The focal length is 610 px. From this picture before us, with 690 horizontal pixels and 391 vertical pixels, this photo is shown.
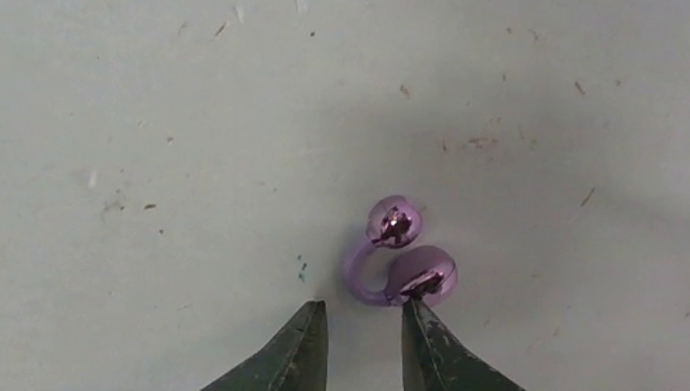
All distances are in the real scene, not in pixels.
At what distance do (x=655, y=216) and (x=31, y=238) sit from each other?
0.201m

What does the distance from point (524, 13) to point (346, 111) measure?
5.7cm

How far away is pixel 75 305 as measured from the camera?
119 millimetres

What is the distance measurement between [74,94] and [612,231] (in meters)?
0.173

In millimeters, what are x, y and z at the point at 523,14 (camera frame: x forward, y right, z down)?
(158, 46, -46)

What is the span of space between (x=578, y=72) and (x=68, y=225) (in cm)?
13.9

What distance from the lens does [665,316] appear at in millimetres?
246

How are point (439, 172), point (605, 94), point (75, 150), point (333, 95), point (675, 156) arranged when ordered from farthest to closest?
1. point (675, 156)
2. point (605, 94)
3. point (439, 172)
4. point (333, 95)
5. point (75, 150)

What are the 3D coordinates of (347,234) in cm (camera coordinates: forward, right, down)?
(14.8, 0.1, 1.0)

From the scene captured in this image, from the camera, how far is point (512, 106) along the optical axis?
165mm

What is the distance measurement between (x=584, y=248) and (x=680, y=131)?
0.183 ft

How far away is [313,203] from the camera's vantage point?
0.463ft

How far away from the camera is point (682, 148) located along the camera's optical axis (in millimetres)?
214

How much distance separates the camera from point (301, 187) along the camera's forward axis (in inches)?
5.44

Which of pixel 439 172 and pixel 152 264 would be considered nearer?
pixel 152 264

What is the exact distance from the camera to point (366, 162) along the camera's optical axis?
14.5 cm

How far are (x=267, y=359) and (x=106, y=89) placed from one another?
56 mm

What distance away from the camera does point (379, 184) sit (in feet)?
0.490

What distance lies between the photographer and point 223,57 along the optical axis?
12.1 centimetres

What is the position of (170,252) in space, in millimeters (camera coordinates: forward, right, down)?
(126, -36, 12)

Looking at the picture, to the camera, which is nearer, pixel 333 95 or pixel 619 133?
pixel 333 95

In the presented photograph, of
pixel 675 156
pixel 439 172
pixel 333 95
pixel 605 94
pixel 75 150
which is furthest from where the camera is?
pixel 675 156
